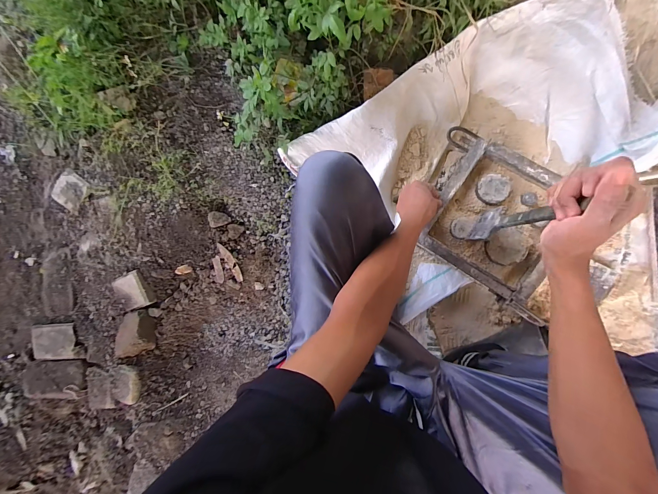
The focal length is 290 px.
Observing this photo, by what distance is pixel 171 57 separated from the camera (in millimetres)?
757

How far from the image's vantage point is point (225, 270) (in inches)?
31.44

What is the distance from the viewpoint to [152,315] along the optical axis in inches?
31.69

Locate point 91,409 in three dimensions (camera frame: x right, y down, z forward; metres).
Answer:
(-0.683, 0.467, 0.838)

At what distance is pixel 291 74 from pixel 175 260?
581mm

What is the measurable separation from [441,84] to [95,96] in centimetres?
84.9

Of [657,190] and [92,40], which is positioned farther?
[92,40]

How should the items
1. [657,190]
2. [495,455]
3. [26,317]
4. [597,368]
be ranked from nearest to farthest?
[597,368] < [495,455] < [657,190] < [26,317]

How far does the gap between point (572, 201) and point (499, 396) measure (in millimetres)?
259

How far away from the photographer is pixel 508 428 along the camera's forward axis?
35.6 centimetres

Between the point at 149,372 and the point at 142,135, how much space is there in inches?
25.41

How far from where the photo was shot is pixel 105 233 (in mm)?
812

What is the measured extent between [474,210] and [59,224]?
112.3cm

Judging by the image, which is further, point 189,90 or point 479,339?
point 189,90

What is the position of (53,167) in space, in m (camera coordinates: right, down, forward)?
(-0.872, -0.250, 0.920)

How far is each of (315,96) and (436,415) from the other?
64.1cm

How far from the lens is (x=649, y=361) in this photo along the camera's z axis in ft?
1.14

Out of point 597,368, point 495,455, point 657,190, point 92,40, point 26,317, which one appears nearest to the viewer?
point 597,368

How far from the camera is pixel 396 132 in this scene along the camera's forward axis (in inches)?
26.04

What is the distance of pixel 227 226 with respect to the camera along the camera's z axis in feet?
2.52

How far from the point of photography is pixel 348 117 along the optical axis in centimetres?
65.0

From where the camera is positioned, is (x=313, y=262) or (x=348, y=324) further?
(x=313, y=262)

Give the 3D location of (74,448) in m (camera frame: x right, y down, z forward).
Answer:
(-0.768, 0.606, 0.878)
